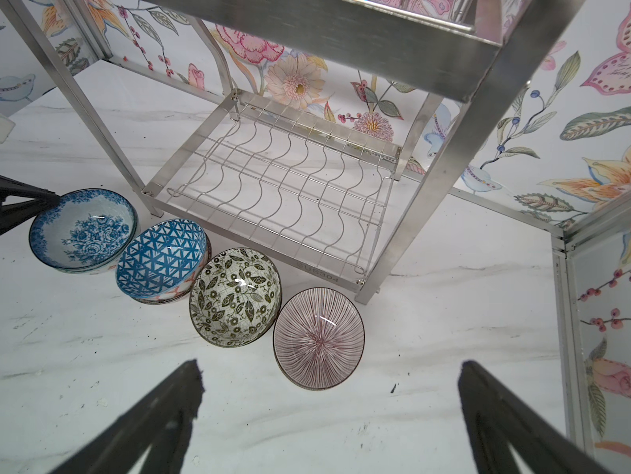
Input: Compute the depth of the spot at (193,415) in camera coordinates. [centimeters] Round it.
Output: 10 centimeters.
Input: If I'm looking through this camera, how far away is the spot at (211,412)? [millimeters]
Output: 354 millimeters.
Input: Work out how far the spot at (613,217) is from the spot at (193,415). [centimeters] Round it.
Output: 68 centimeters.
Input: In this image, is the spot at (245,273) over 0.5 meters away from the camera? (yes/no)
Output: No.
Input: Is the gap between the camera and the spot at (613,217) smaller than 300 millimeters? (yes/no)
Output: No.
